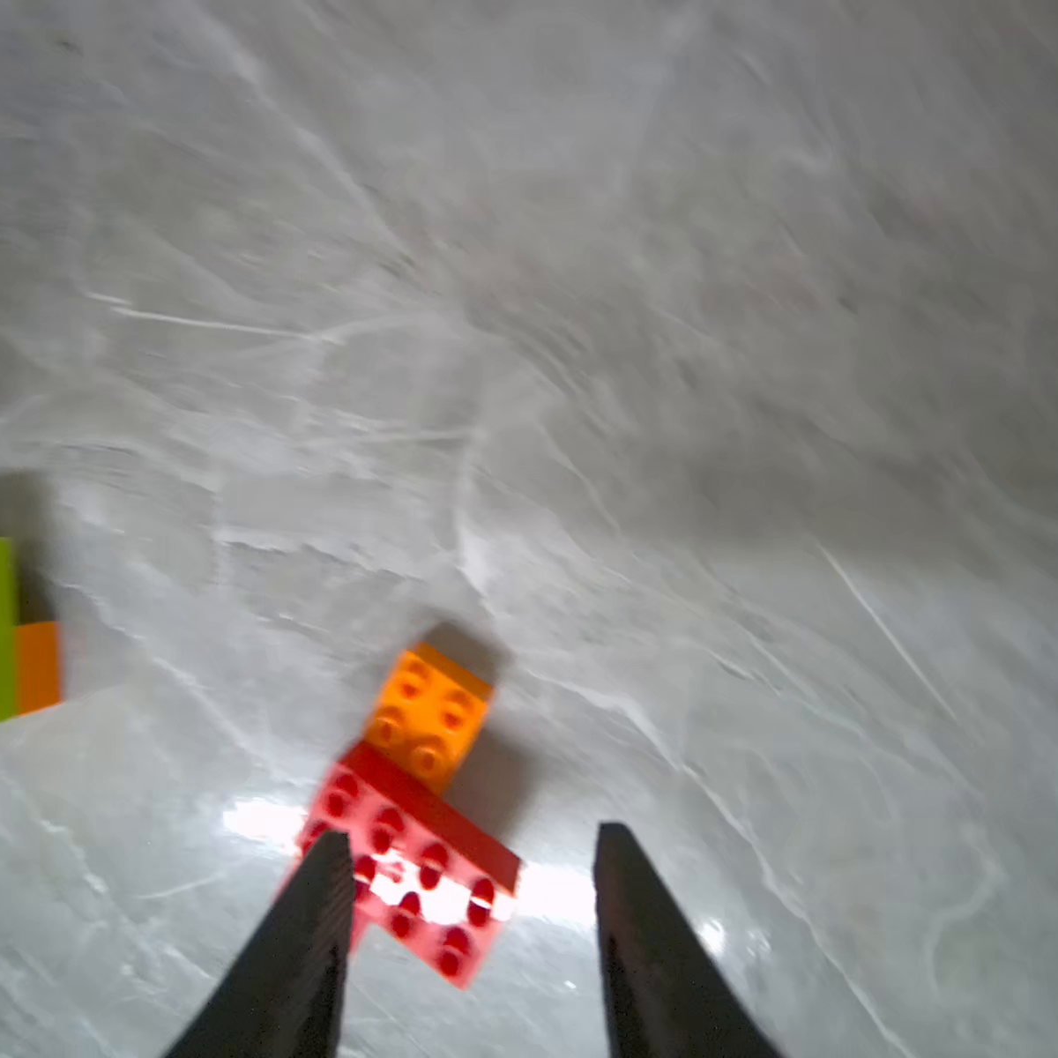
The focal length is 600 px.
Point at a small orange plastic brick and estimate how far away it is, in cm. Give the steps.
Pixel: (436, 699)
Endpoints: (383, 688), (473, 744)
Size in pixels = sqrt((473 - 383)**2 + (744 - 688)**2) = 106 px
Physical size ~ 3.3 cm
Distance from the camera = focal length * physical size / size in pixels = 600 * 3.3 / 106 = 18.7 cm
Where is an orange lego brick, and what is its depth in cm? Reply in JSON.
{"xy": [36, 637], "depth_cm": 23.4}
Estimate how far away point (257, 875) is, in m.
0.23
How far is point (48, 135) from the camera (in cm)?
24.7
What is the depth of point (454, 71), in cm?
21.1
